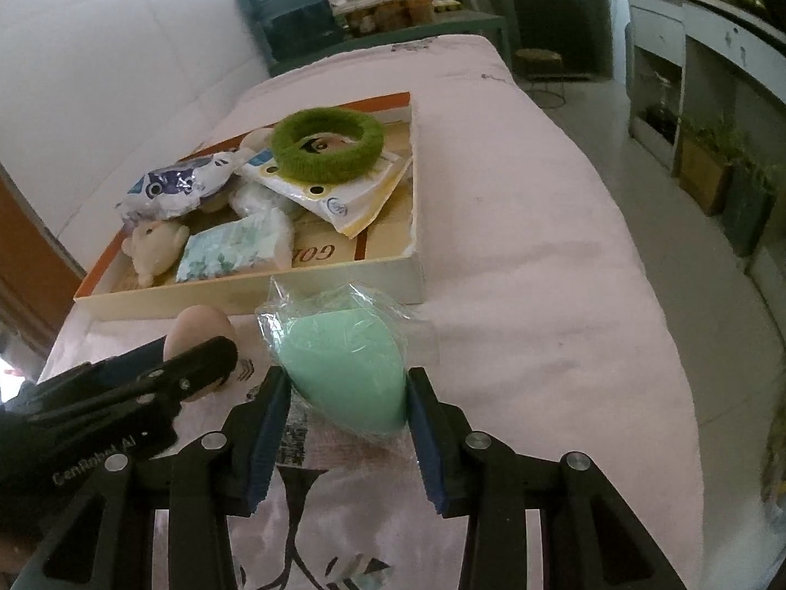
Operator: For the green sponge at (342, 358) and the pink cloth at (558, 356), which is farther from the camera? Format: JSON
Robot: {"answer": "pink cloth"}
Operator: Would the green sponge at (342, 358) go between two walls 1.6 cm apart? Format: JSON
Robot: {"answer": false}
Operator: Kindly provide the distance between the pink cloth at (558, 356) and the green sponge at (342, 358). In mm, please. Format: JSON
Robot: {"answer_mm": 97}
